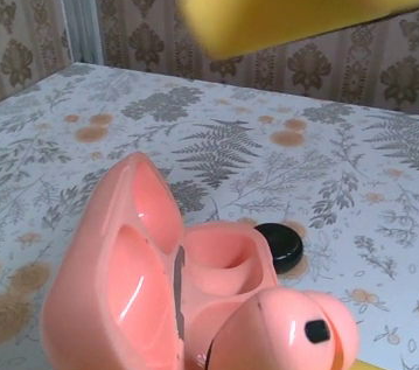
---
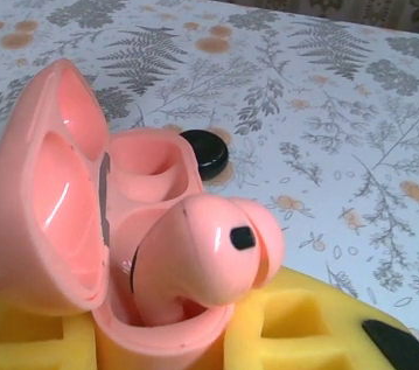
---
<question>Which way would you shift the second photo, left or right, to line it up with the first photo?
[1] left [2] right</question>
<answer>[2]</answer>
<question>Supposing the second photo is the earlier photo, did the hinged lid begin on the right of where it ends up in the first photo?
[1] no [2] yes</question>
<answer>[1]</answer>
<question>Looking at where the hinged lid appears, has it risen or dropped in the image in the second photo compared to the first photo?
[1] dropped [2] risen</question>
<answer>[2]</answer>
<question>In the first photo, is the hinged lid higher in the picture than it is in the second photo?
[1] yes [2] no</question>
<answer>[2]</answer>
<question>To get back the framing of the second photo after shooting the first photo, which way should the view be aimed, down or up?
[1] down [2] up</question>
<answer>[1]</answer>
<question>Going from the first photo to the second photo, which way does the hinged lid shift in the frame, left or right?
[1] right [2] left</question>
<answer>[2]</answer>
